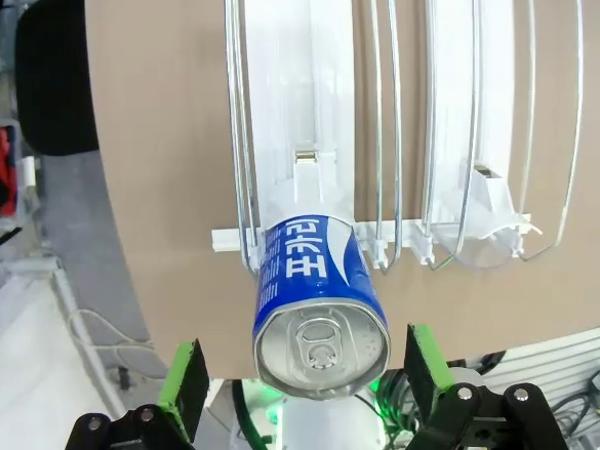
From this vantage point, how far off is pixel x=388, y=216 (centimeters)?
26.0

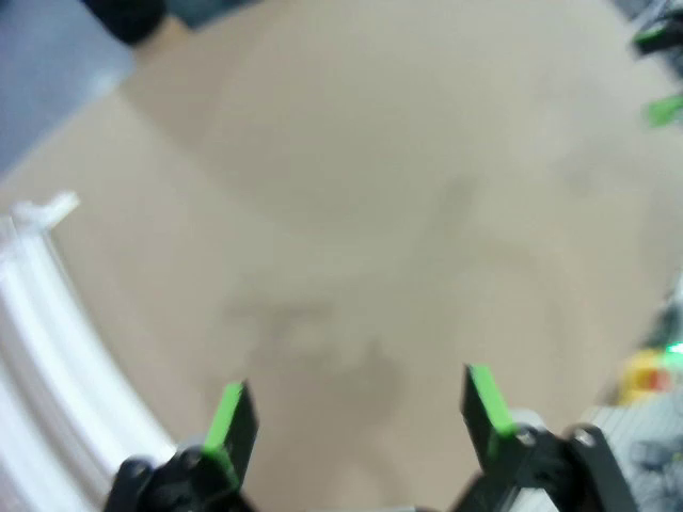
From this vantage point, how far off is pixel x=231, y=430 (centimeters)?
10.5

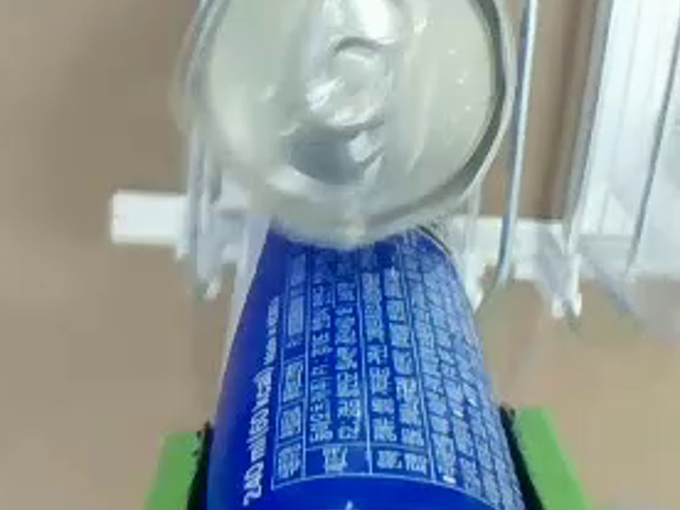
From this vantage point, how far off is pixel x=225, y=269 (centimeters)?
30.1

